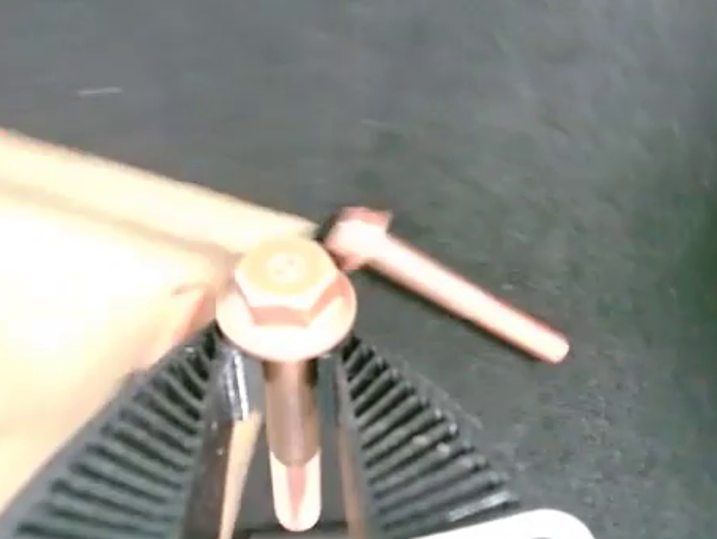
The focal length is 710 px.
Find the distance between pixel (648, 204) and the camera. In centimeters, please.

19.5 cm

Compute the depth of the black table cover at (566, 55) in camera coordinates. In centimeters, please.

18.4 cm

What's the depth of pixel (142, 432) in this frame? In centimeters, please.

9.6 cm

